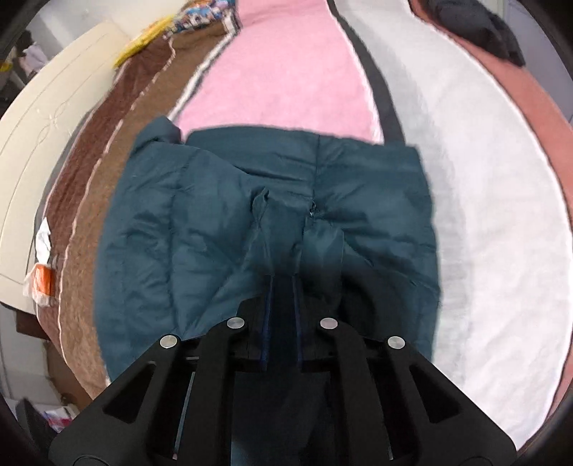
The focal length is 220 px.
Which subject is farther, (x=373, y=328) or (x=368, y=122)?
(x=368, y=122)

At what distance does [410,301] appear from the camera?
0.11m

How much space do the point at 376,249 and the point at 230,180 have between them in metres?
0.11

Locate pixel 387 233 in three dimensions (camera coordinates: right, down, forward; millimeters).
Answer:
(66, 2, 130)

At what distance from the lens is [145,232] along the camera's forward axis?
5.98 inches

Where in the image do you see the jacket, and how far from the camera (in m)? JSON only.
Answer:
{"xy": [222, 222], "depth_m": 0.147}

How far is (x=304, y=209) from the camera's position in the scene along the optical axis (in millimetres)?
150

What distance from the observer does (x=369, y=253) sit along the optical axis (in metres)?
0.13

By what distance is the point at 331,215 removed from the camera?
0.474ft

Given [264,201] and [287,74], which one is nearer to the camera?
[264,201]

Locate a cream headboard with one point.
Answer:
[43,143]

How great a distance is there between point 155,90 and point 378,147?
673 millimetres

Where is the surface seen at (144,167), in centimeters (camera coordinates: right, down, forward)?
(-13.5, -5.9, 17.5)

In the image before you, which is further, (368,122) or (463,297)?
(368,122)

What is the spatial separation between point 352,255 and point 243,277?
0.07 m

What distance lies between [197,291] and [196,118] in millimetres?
312

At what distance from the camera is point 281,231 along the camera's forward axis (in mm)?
143

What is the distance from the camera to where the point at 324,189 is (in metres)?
0.15

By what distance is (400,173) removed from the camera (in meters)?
0.15
